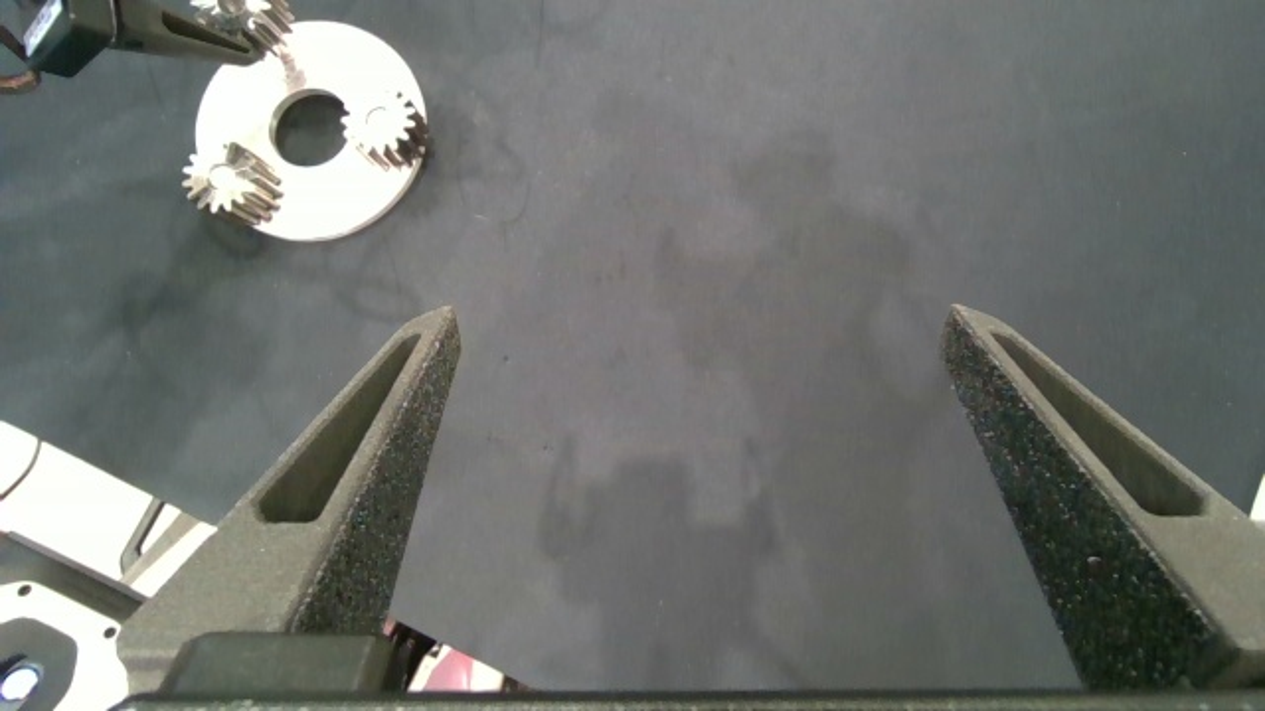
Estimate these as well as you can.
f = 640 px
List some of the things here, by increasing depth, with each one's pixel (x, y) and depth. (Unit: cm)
1. small beige gear: [234, 182]; 35.0 cm
2. small beige gear: [388, 129]; 37.6 cm

